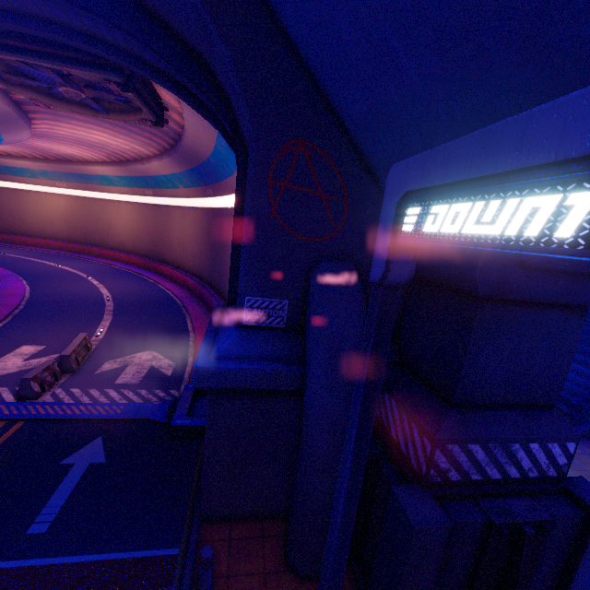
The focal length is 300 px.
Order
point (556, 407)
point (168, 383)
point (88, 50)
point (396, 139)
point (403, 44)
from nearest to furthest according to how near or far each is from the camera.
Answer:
1. point (403, 44)
2. point (396, 139)
3. point (88, 50)
4. point (168, 383)
5. point (556, 407)

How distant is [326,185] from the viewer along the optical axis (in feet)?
19.1

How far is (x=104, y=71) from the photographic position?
9.41 meters

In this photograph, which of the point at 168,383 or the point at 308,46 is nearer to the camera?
the point at 308,46

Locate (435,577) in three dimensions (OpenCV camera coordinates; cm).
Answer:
(217, 435, 454)

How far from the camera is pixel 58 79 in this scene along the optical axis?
35.4ft

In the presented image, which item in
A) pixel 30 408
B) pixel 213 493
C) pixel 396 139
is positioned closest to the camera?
pixel 396 139

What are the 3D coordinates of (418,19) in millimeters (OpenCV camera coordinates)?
(1223, -2735, 2932)

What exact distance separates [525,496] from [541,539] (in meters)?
0.59

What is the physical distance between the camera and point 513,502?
197 inches

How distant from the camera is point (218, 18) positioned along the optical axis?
491 centimetres

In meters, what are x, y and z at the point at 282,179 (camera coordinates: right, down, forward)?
(-0.24, -2.22, 5.65)

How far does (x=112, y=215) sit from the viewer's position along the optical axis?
124ft

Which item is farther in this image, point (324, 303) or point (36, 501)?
point (36, 501)

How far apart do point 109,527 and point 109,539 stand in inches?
11.1

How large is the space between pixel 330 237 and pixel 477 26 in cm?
381

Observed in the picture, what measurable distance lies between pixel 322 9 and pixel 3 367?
16109 mm

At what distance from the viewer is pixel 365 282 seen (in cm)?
642

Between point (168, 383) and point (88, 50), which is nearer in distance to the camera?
point (88, 50)

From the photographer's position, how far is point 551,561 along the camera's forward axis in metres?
5.18

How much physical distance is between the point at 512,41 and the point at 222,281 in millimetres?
20454

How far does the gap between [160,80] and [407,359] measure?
34.3 feet

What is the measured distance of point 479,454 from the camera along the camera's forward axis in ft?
16.3
